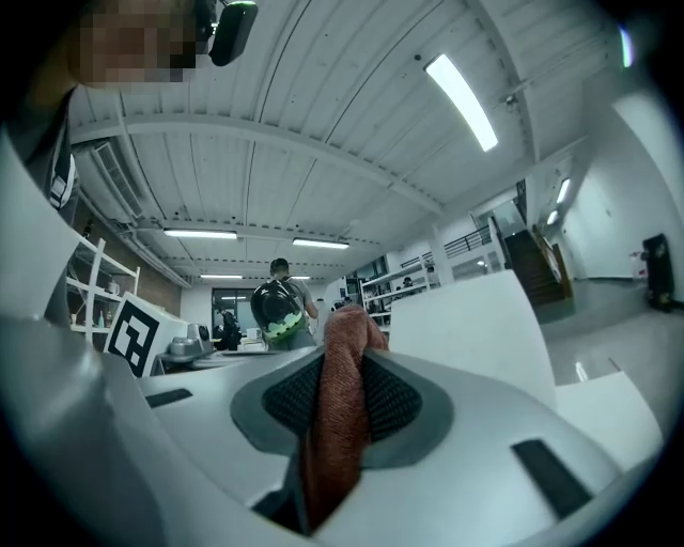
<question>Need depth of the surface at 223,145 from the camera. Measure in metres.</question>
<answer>1.272</answer>
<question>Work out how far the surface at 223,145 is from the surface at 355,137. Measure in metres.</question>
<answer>1.471</answer>
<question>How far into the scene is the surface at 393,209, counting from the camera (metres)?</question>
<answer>2.934</answer>
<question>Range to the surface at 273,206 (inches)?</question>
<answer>95.3</answer>
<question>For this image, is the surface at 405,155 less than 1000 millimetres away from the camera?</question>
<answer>Nope.</answer>
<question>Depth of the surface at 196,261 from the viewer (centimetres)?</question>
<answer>348.5</answer>
